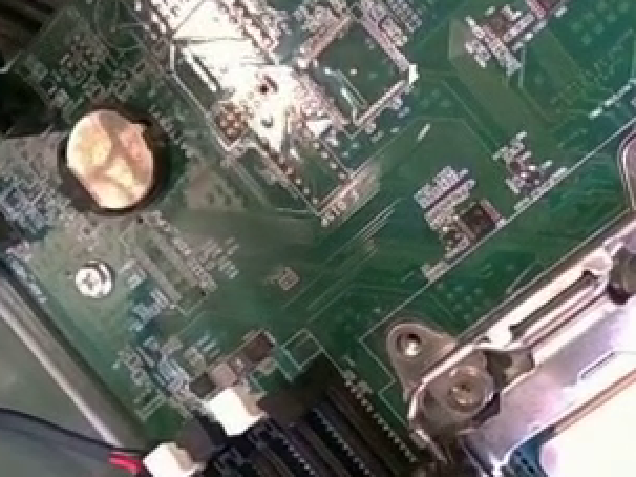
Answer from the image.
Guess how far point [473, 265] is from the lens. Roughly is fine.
15 cm.

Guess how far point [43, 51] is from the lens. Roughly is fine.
17 cm.

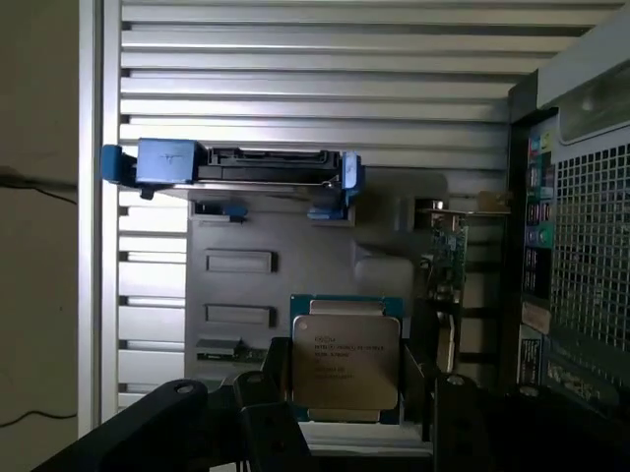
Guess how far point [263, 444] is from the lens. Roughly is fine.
7 cm.

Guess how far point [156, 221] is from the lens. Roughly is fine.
34 cm.

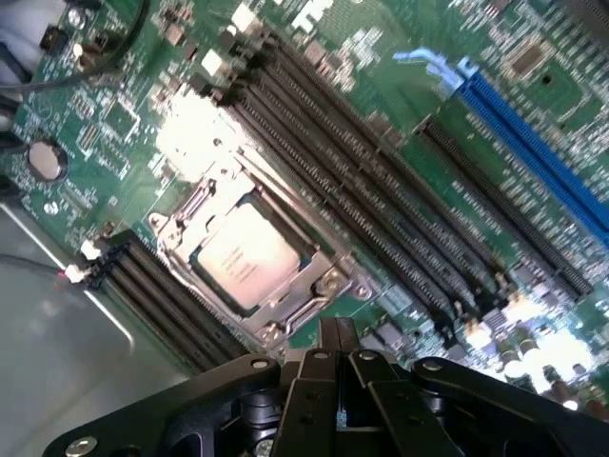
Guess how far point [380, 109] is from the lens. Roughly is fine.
15 cm.

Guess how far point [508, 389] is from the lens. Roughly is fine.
9 cm.

